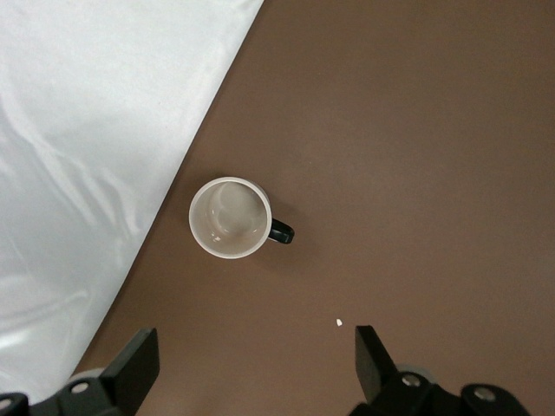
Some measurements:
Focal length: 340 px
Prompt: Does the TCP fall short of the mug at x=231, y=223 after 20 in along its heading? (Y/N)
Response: N

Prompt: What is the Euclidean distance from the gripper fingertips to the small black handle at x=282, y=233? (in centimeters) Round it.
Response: 25 cm

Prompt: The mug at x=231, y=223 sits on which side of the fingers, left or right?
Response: Left

